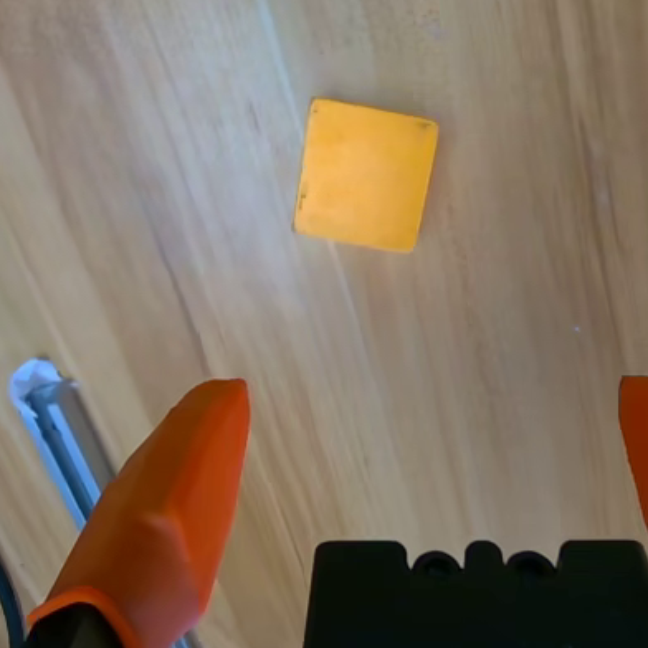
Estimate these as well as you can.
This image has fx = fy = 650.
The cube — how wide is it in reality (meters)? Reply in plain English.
I'd put it at 0.038 metres.

